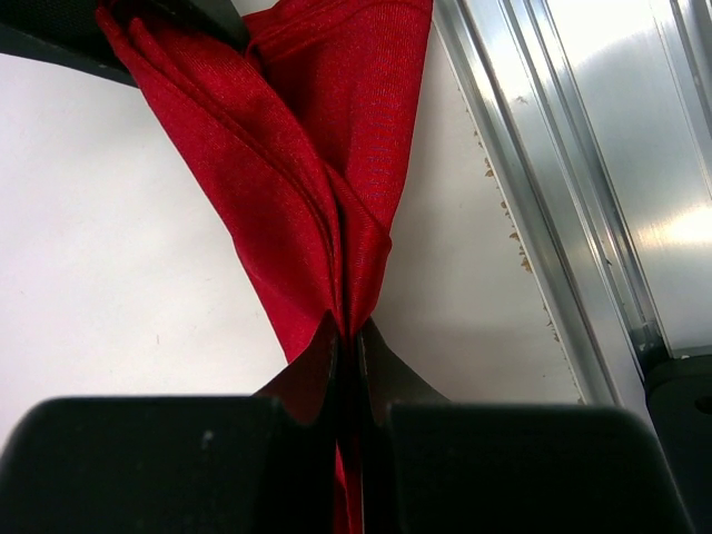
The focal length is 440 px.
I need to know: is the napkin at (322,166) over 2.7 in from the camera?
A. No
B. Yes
B

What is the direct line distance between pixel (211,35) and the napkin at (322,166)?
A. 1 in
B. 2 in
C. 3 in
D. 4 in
B

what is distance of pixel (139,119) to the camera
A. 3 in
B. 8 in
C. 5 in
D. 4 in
B

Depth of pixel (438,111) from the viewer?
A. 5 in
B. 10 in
A

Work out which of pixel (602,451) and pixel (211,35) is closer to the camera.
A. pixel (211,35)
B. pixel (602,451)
B

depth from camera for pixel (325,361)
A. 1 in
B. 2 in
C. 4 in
C

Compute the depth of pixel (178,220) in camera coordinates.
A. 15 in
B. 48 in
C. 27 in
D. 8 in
D

